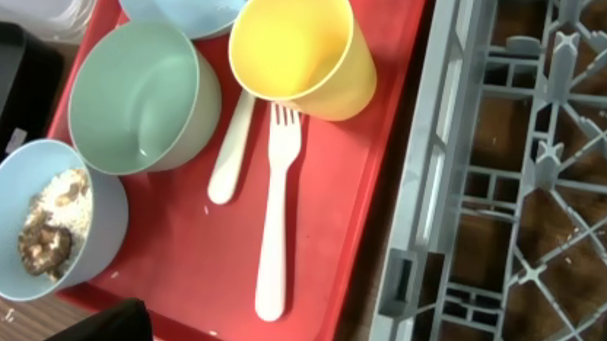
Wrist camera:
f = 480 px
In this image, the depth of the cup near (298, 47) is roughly 31.4 cm.
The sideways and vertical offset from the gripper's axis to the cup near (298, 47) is 5.3 cm left and 0.3 cm up.
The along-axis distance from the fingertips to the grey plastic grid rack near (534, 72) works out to 21.5 cm.
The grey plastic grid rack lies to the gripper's right.
